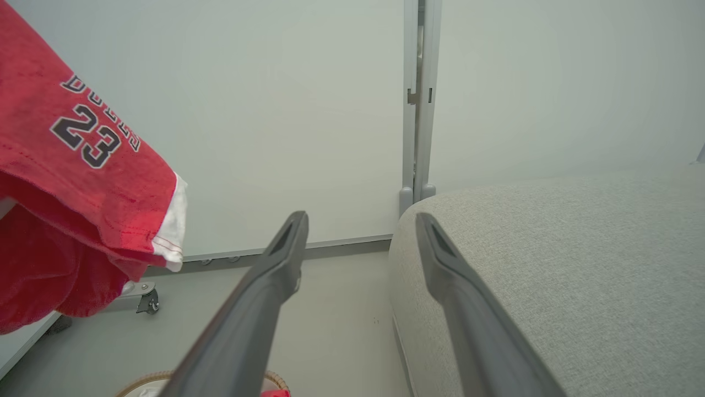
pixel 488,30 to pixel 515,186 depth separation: 0.143 metres.
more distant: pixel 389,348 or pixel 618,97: Pixel 618,97.
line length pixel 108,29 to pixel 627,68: 1.253 metres.
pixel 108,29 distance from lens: 0.542 metres.
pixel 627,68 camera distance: 0.680 metres.
